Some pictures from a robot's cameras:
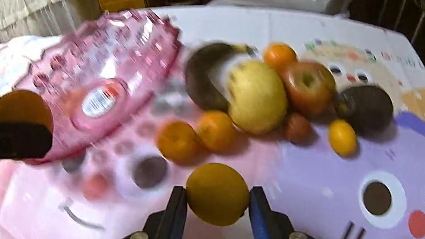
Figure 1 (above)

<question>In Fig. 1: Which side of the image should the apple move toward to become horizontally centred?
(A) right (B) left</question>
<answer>(B) left</answer>
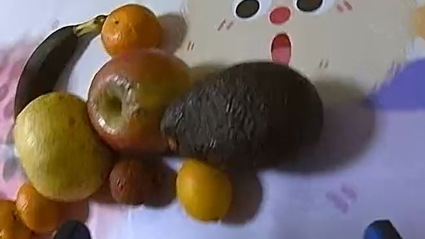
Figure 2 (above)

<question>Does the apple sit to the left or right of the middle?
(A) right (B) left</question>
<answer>(B) left</answer>
